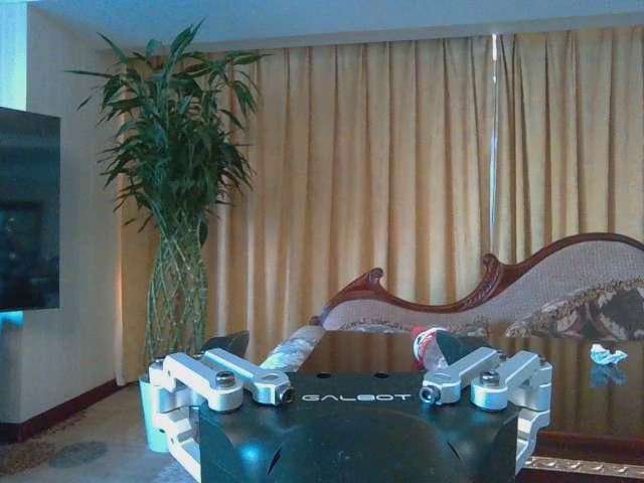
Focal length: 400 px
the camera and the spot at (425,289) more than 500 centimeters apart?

No.

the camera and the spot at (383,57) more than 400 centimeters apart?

No.

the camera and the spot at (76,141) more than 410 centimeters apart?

No.

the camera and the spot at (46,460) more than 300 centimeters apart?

No.

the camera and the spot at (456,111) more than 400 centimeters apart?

No.

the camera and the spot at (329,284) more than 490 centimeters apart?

No.

